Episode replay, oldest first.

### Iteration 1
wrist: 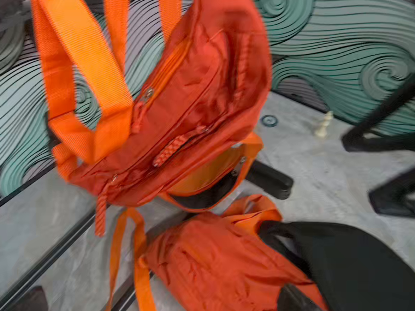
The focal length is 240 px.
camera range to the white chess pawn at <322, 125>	601 mm
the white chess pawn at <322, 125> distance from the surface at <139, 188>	461 mm
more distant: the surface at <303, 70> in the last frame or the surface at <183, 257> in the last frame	the surface at <303, 70> in the last frame
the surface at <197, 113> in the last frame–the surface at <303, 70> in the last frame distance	556 mm

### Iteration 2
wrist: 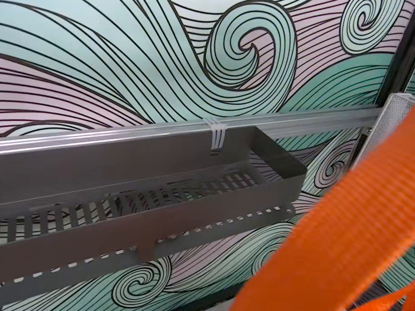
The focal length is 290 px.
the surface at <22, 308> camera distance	436 mm
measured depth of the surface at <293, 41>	441 mm

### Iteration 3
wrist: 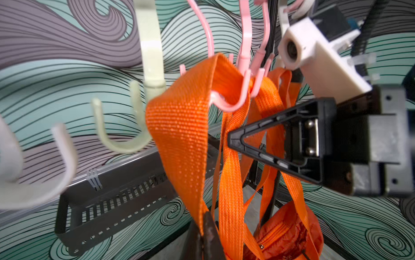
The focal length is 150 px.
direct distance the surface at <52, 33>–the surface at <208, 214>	401 mm
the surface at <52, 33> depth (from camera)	268 mm
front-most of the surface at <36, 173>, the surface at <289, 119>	the surface at <289, 119>
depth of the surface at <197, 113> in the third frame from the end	262 mm
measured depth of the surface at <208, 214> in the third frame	85 mm

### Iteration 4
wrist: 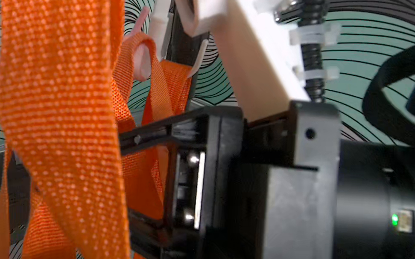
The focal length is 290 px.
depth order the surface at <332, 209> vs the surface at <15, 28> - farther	the surface at <332, 209>
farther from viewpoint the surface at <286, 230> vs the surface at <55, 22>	the surface at <286, 230>
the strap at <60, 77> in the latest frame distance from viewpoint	64 mm
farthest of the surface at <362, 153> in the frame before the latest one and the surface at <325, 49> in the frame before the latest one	the surface at <325, 49> in the frame before the latest one

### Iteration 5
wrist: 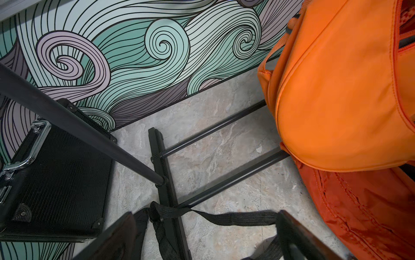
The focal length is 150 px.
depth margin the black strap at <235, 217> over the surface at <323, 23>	156 mm
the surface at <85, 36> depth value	404 mm
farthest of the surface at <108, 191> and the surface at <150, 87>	the surface at <150, 87>
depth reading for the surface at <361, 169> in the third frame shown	96 mm
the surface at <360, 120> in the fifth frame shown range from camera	216 mm
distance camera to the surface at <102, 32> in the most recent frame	409 mm
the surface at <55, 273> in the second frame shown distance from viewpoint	238 mm
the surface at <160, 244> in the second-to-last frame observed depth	113 mm
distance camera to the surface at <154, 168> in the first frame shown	315 mm
